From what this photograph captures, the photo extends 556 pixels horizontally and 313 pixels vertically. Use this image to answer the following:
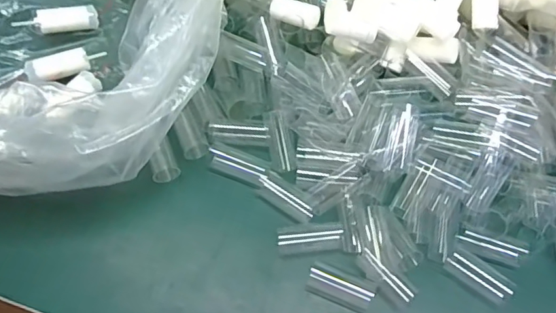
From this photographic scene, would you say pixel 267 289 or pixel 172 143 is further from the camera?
pixel 172 143

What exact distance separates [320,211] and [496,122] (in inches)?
6.46

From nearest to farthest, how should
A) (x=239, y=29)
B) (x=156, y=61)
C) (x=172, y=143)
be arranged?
1. (x=156, y=61)
2. (x=172, y=143)
3. (x=239, y=29)

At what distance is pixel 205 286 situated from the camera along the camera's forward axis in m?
0.36

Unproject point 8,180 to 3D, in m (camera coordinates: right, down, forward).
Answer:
(-0.188, 0.017, 0.359)

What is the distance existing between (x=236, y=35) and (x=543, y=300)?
33.2 cm

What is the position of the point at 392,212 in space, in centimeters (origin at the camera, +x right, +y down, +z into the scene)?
(8.6, 4.2, 36.0)

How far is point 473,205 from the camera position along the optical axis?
37.2 cm

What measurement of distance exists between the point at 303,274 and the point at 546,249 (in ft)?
0.61

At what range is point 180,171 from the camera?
40.3 centimetres

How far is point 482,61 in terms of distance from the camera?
15.41 inches

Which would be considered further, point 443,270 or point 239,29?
point 239,29

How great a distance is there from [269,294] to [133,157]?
0.466ft

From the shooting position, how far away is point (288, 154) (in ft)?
1.28

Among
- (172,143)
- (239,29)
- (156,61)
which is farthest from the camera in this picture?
(239,29)

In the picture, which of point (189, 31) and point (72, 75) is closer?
point (189, 31)

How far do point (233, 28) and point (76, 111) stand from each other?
6.29 inches

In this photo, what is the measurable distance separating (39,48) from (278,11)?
8.60 inches

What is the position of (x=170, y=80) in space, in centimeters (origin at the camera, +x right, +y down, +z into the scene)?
(-7.5, -5.3, 35.5)

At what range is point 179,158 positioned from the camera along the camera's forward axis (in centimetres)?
40.4

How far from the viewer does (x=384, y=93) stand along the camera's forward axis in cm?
39.7

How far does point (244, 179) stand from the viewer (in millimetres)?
402

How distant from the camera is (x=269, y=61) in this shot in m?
0.44
